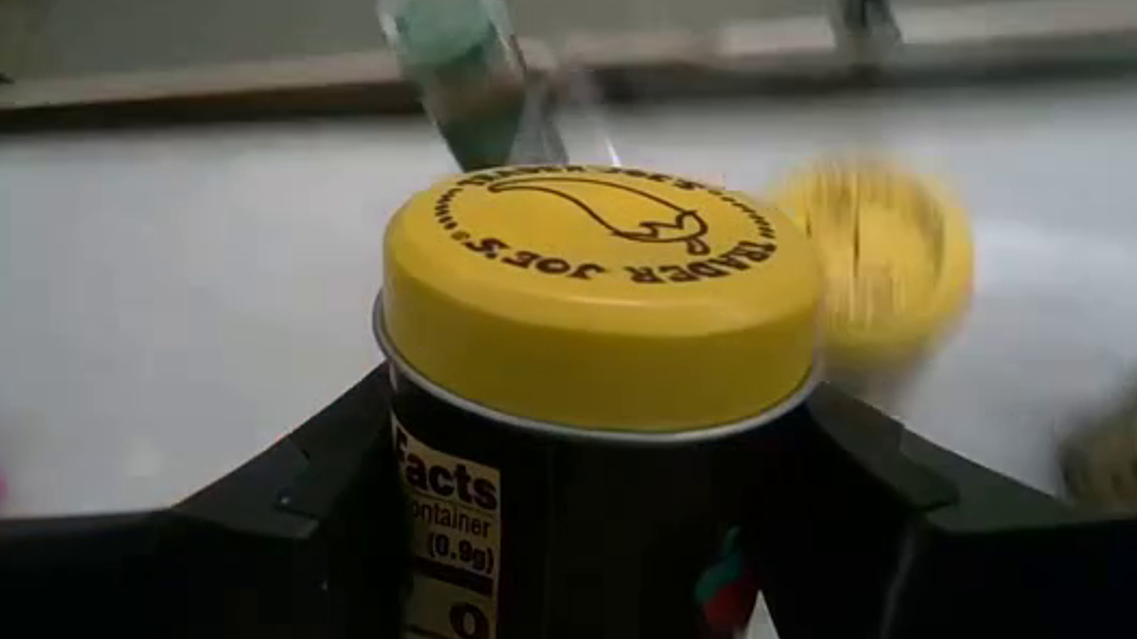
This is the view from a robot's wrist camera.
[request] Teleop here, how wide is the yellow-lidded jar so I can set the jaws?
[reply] approx. 44 millimeters
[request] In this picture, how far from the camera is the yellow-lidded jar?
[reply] approx. 64 millimeters
